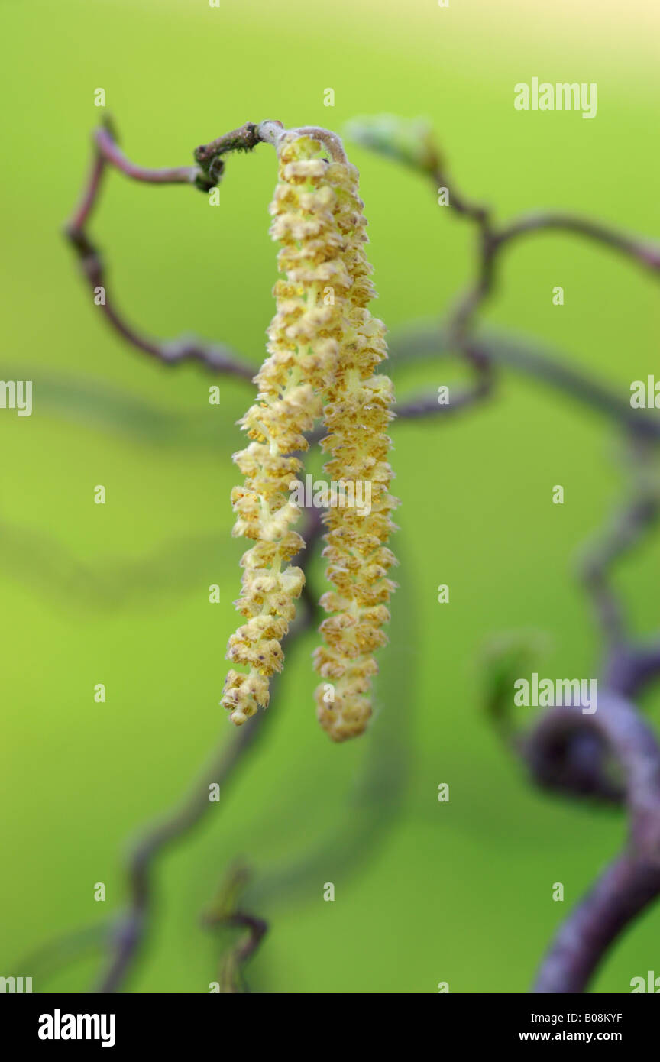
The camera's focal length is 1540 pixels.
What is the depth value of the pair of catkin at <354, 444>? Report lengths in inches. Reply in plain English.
Measured from the camera, the pair of catkin at <354, 444> is 6.2 in away.

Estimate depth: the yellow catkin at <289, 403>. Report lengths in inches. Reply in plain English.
From where the picture was taken, the yellow catkin at <289, 403> is about 5.9 in away.

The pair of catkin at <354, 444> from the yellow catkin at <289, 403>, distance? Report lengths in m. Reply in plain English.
The distance separating the pair of catkin at <354, 444> and the yellow catkin at <289, 403> is roughly 0.011 m.

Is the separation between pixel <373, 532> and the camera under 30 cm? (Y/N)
Y

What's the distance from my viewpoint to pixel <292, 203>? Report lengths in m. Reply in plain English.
The distance between the lens and pixel <292, 203> is 0.151 m.

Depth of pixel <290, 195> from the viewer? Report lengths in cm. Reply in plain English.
The z-distance from the camera to pixel <290, 195> is 15.0 cm.

